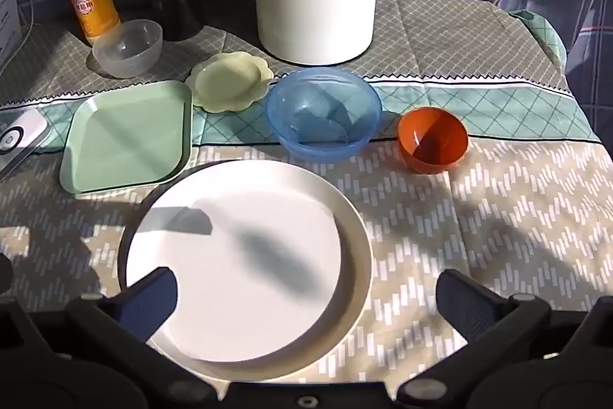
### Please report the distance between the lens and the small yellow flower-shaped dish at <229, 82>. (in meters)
0.441

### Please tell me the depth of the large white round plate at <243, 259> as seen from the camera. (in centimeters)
31.7

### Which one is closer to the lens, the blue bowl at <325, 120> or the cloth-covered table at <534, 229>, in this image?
cloth-covered table

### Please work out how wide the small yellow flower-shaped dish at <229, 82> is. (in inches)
3.7

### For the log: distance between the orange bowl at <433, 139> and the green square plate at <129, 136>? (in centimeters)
31.0

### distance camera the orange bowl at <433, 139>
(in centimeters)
37.7

